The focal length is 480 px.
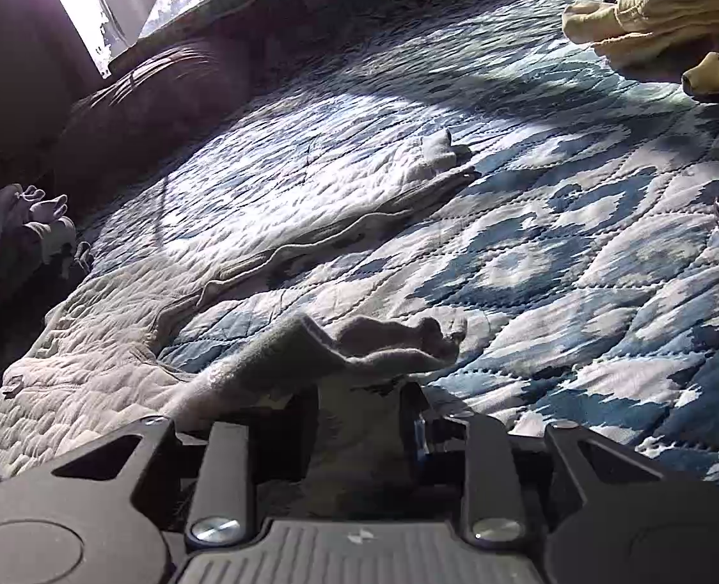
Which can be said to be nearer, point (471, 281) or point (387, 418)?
point (387, 418)

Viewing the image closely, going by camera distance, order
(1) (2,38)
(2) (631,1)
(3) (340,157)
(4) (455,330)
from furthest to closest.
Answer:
(1) (2,38)
(3) (340,157)
(2) (631,1)
(4) (455,330)

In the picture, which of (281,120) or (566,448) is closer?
(566,448)

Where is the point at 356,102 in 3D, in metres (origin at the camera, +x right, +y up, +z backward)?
(-0.004, 0.279, -0.666)

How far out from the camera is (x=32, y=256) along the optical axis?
1.853ft

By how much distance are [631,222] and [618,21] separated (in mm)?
271

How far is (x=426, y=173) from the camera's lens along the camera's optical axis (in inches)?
12.95

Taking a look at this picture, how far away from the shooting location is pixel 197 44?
1403 mm

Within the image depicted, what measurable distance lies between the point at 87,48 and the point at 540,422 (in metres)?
2.135

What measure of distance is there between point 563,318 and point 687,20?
32.2 centimetres

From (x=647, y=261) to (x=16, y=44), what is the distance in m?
2.396

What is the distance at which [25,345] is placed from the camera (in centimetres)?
51.0

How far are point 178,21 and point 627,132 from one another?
178.1 cm

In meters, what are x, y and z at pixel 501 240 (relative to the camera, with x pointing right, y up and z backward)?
(0.077, 0.028, -0.250)

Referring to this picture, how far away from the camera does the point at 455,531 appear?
0.202 feet

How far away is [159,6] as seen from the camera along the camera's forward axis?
1.497 m

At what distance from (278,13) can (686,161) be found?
5.615ft

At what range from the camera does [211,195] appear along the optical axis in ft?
1.943

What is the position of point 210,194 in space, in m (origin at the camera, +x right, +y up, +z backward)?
(-0.196, 0.128, -0.599)

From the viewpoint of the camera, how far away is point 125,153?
125.7 centimetres

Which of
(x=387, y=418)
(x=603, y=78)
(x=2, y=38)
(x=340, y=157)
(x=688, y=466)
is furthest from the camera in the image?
(x=2, y=38)

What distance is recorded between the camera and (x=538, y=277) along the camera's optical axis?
0.702ft

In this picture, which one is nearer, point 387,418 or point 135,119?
point 387,418
